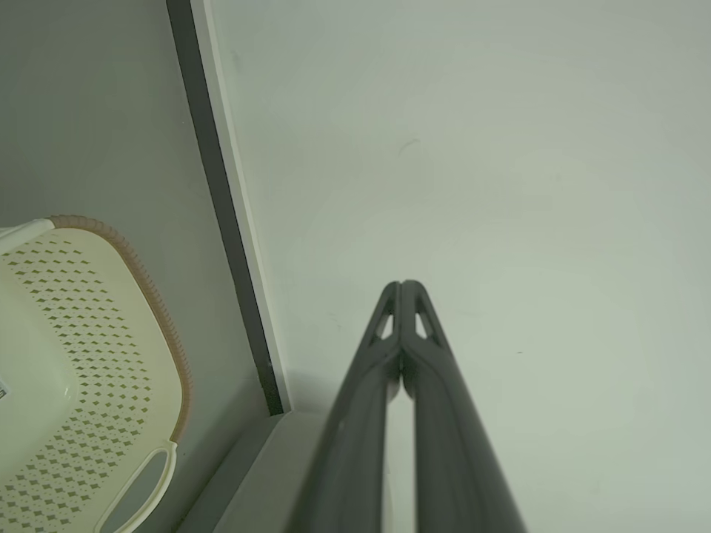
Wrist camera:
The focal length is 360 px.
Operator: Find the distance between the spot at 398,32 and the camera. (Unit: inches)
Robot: approximately 18.4 in
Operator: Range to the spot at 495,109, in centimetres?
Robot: approximately 46.2 cm
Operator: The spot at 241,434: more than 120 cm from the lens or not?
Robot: no
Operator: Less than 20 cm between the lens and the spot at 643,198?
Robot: no
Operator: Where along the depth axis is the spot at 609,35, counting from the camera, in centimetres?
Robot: approximately 39.6 cm
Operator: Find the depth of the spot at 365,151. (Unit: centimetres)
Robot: approximately 53.8 cm
